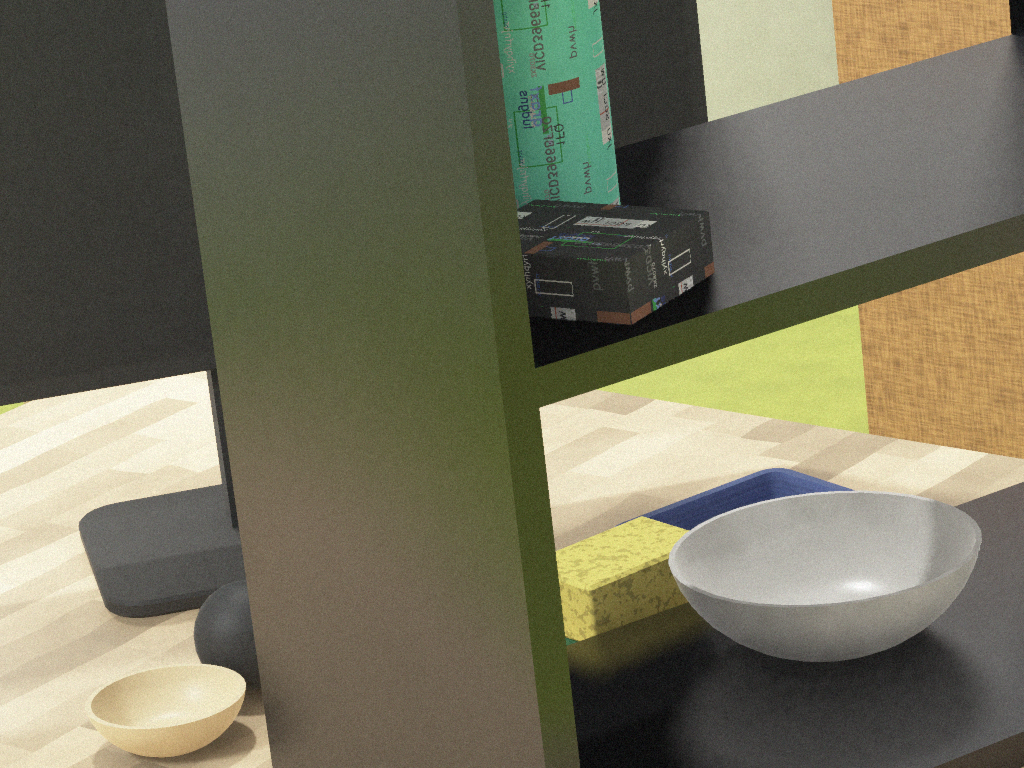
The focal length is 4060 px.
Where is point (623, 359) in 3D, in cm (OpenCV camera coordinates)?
(4.7, -1.0, 173.0)

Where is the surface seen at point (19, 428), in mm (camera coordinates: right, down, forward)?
(-309, 28, 2549)

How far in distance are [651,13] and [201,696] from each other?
1.556 ft

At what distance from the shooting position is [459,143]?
5.487ft

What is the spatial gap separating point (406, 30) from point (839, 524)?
51.3 centimetres

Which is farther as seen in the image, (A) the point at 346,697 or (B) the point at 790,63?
(B) the point at 790,63

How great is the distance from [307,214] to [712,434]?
64.1cm

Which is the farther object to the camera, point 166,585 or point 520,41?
point 166,585

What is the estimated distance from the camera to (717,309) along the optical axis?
5.756 feet

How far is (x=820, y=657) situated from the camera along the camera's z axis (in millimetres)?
1990

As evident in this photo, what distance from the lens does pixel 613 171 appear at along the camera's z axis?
1878 millimetres

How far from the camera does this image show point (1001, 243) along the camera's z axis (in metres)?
1.83

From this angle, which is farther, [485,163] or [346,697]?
[346,697]

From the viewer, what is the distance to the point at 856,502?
2095mm

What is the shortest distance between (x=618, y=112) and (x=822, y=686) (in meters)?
0.43

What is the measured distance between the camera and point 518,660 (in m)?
1.75

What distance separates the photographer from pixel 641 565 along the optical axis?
210.0 centimetres
